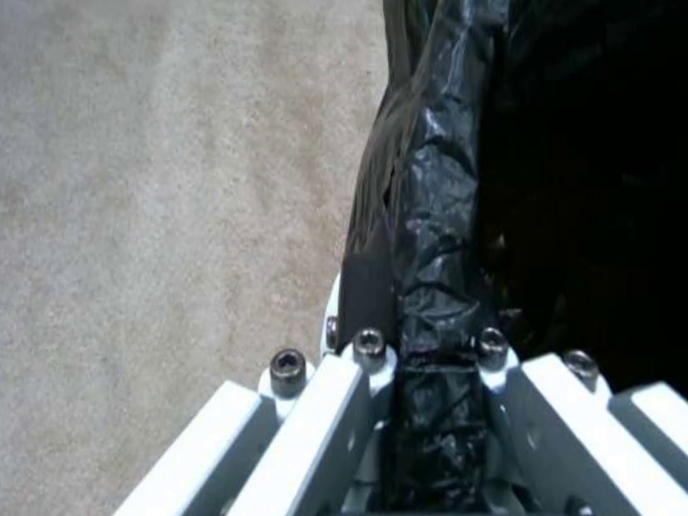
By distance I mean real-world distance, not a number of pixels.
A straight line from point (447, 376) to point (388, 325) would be 0.7 in long.
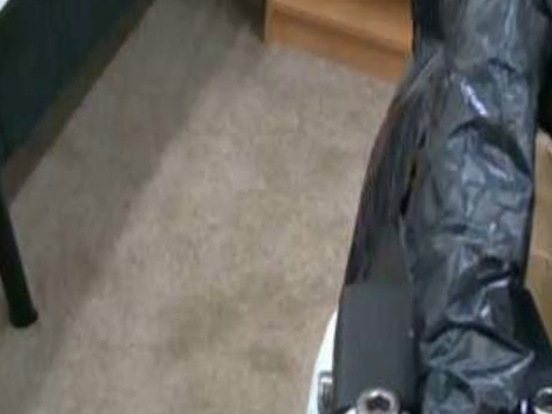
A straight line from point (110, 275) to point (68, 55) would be 8.4 in long.
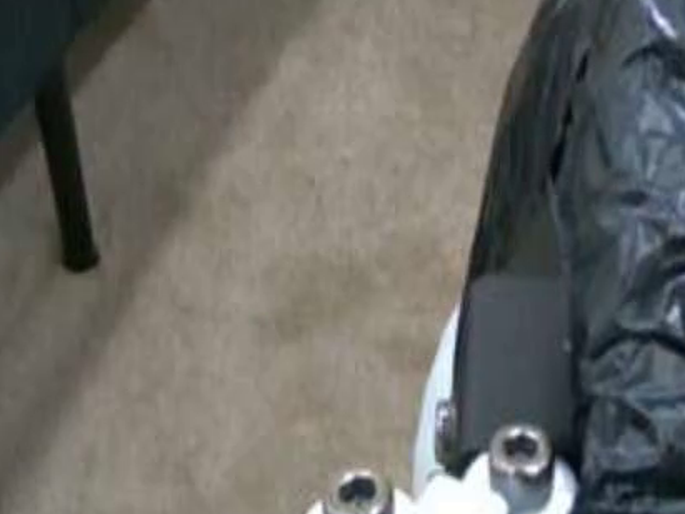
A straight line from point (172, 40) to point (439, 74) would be 11.0 in long.
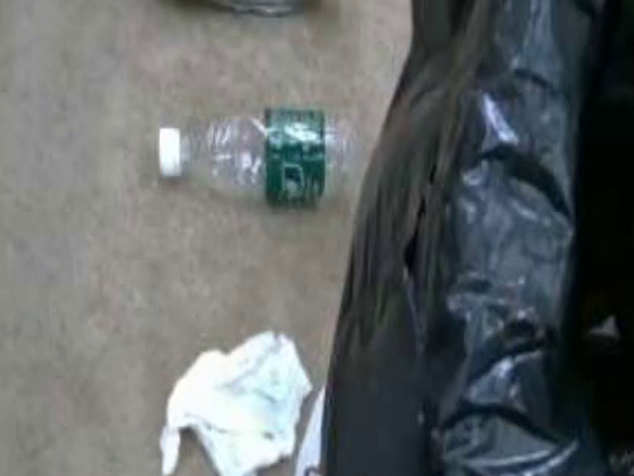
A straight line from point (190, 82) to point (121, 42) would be 2.9 in long.
